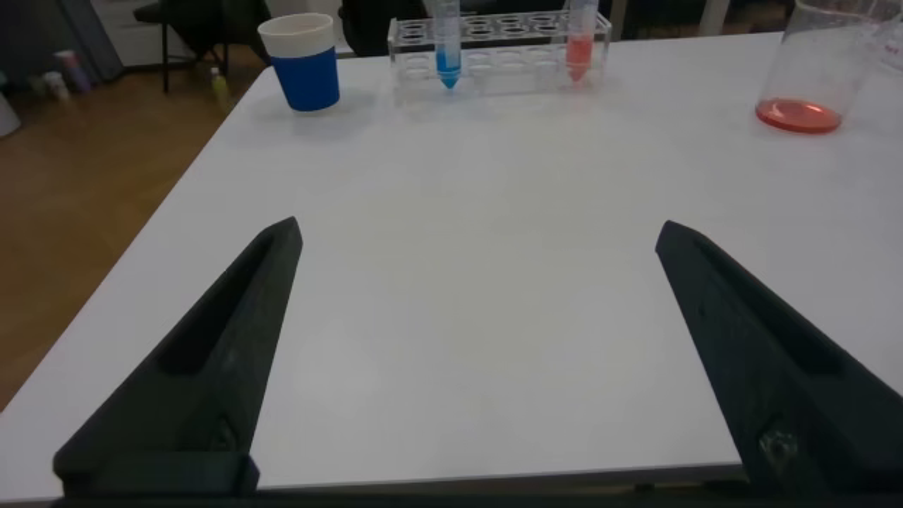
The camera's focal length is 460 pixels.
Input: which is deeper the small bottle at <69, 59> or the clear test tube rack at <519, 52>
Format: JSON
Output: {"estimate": "small bottle"}
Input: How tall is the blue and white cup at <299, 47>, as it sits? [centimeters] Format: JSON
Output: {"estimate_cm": 9.0}
